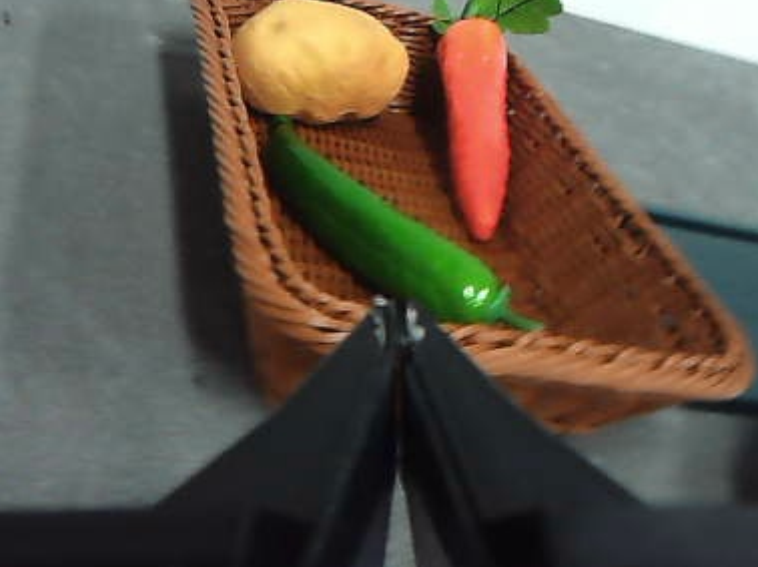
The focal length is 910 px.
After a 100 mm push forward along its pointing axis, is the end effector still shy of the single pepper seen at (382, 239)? yes
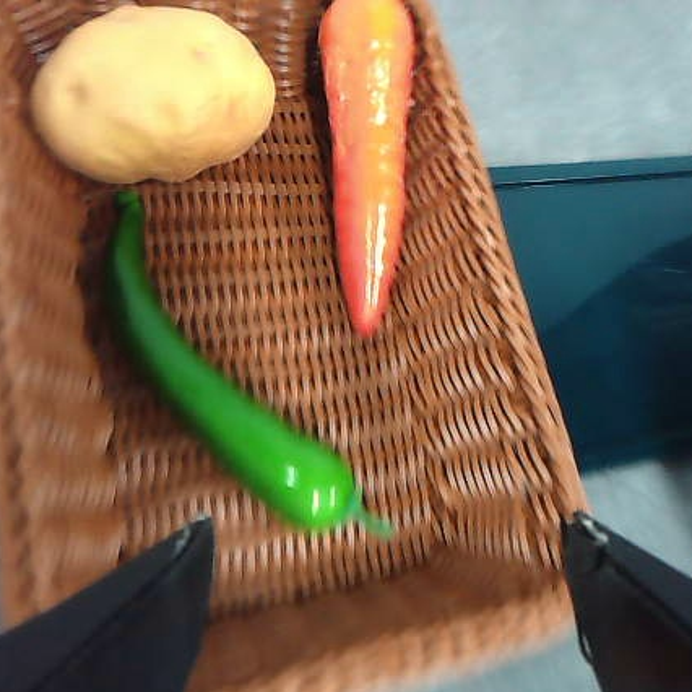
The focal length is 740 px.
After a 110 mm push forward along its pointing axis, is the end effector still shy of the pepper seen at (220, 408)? yes
